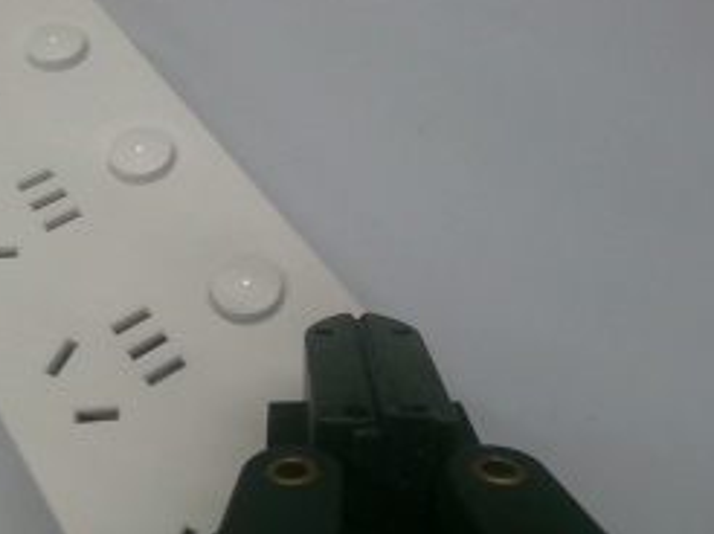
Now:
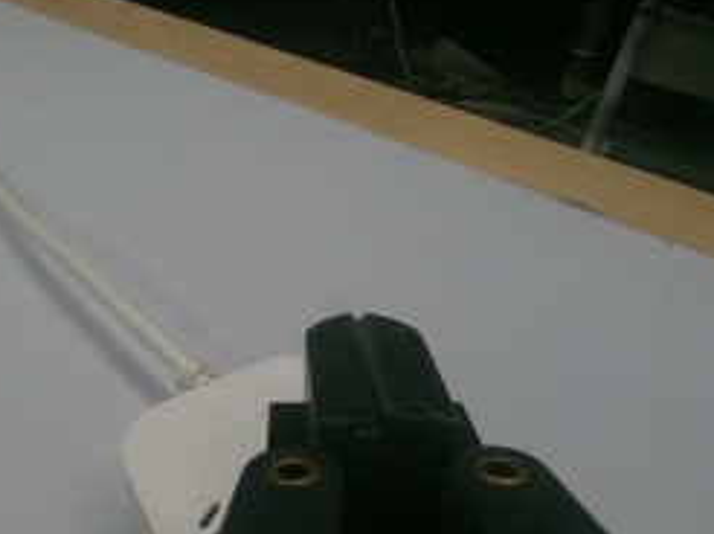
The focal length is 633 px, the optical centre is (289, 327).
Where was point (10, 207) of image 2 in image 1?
out of view
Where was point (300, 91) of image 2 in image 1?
out of view
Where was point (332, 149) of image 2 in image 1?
out of view
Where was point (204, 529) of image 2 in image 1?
out of view
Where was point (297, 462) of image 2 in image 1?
on the gripper
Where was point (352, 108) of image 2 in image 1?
out of view
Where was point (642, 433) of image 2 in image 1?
[430, 46]
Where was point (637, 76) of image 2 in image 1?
out of view
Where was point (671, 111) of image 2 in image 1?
out of view
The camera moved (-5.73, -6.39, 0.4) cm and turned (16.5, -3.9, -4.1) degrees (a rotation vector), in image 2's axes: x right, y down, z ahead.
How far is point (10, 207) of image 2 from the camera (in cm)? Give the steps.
In image 1: out of view, so can't triangulate
Depth ≈ 27.5 cm
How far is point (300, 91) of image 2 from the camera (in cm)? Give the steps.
In image 1: out of view, so can't triangulate
Depth ≈ 39.4 cm
